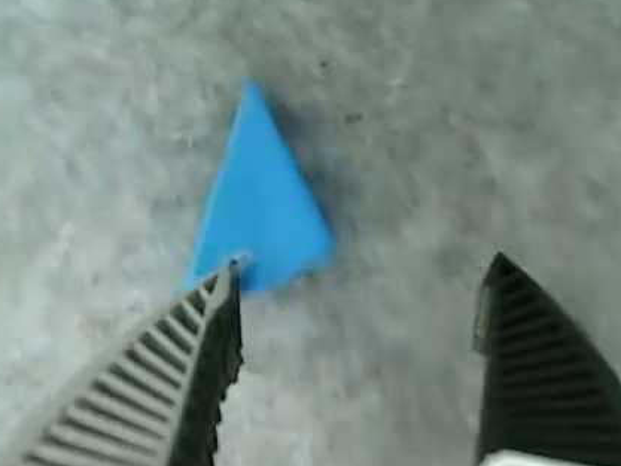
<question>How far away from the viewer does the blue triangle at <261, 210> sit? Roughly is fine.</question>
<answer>In this image, the depth of the blue triangle at <261, 210> is roughly 12 cm.</answer>
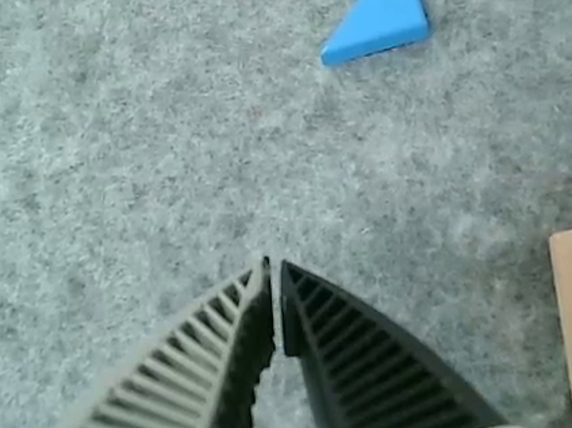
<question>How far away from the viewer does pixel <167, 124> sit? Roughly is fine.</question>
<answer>In this image, the depth of pixel <167, 124> is roughly 20 cm.</answer>
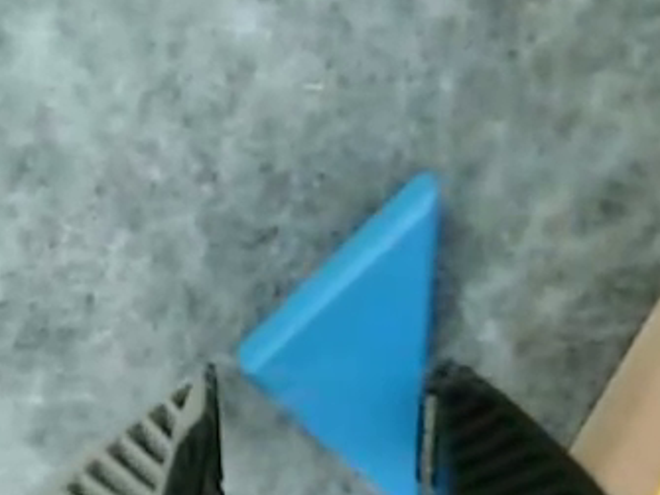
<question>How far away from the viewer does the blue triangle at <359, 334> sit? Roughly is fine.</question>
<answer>In this image, the depth of the blue triangle at <359, 334> is roughly 11 cm.</answer>
